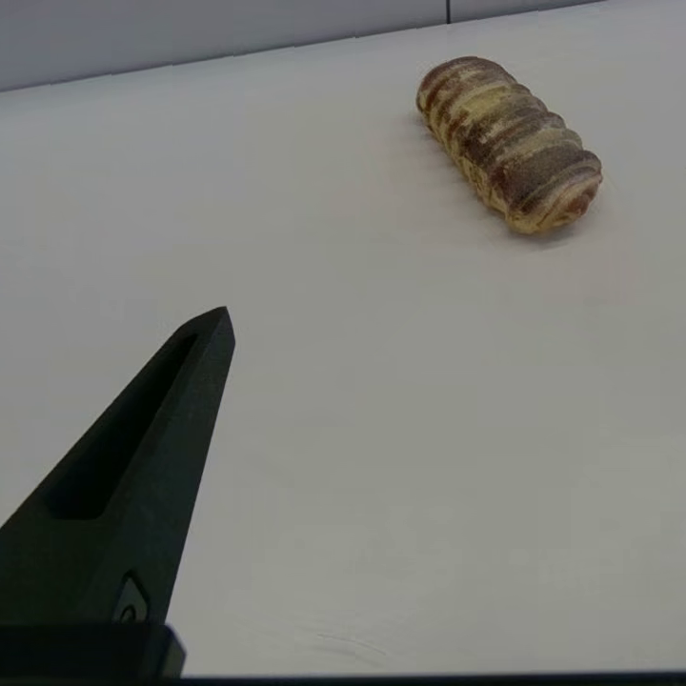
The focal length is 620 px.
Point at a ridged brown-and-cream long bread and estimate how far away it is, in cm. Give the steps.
Position in the image: (528, 168)
Opposite edges: (468, 178), (544, 106)
Apparent size = √((544 - 468)² + (178 - 106)²) = 105 px
Real size ≈ 6.3 cm
Distance = focal length × real size / apparent size = 620 × 6.3 / 105 = 37.2 cm
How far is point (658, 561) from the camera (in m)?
0.275
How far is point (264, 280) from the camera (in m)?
0.367
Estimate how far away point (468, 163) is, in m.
0.385
